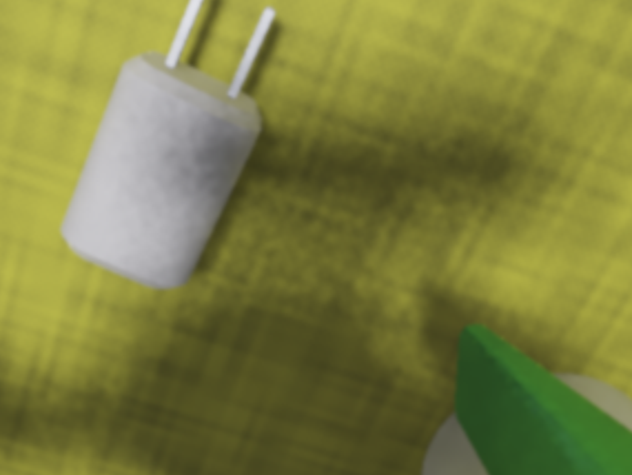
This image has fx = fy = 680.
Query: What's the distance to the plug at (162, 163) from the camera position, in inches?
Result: 4.8 in
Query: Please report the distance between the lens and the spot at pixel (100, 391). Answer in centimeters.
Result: 16.7 cm
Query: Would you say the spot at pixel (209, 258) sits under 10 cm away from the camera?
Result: No
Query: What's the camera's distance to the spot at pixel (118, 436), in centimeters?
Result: 17.2 cm
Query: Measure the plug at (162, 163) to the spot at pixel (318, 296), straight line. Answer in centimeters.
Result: 5.7 cm
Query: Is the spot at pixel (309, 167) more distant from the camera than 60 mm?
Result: Yes
